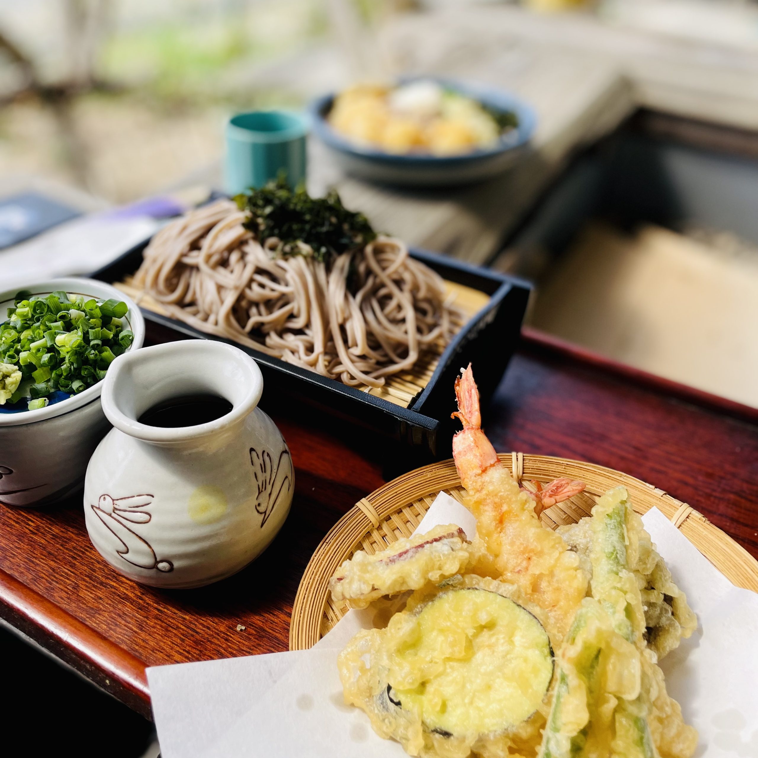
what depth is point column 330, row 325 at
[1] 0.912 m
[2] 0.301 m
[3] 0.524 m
[3]
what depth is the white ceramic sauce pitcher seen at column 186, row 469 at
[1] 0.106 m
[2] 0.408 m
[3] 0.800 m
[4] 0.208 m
[2]
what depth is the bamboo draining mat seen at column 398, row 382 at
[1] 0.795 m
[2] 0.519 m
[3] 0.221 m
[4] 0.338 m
[2]
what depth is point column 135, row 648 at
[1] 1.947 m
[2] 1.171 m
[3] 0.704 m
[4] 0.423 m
[4]
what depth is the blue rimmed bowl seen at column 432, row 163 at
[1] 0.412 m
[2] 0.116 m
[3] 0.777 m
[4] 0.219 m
[3]
